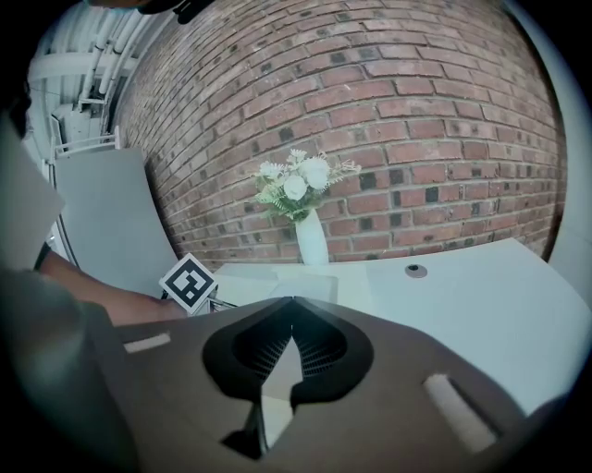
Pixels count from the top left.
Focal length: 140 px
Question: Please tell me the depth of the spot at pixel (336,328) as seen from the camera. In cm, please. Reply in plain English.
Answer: The depth of the spot at pixel (336,328) is 5.9cm.

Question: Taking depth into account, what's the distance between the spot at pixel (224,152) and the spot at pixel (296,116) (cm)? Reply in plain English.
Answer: A straight line from the spot at pixel (224,152) to the spot at pixel (296,116) would be 26.5cm long.

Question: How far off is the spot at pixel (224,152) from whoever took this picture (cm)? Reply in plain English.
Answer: Relative to the camera, the spot at pixel (224,152) sits at a depth of 40.8cm.

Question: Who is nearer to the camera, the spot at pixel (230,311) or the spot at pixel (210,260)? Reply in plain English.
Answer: Of the spot at pixel (230,311) and the spot at pixel (210,260), the camera is closer to the spot at pixel (230,311).

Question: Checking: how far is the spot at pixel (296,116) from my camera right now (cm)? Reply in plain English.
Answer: The distance between the lens and the spot at pixel (296,116) is 30.9cm.

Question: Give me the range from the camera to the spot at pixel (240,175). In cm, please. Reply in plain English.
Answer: Along the camera's viewing axis, the spot at pixel (240,175) is 42.5cm out.

